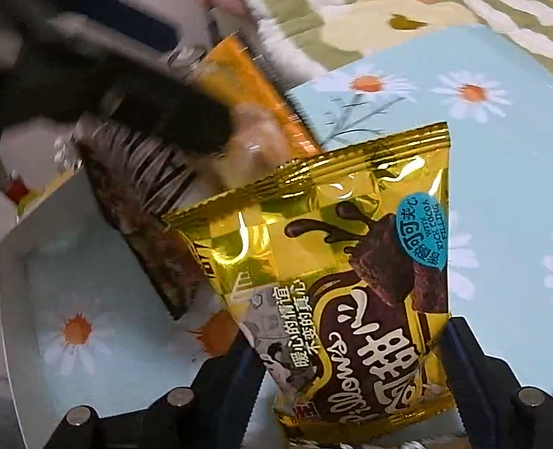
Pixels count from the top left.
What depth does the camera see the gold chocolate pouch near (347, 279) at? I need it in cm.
9.9 centimetres.

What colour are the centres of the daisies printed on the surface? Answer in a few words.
Orange

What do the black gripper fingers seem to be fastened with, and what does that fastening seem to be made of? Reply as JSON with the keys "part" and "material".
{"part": "screws", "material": "metal"}

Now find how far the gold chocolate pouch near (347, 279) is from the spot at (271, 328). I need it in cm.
2.6 centimetres.

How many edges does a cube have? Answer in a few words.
Twelve edges

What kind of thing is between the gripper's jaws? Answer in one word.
Packet

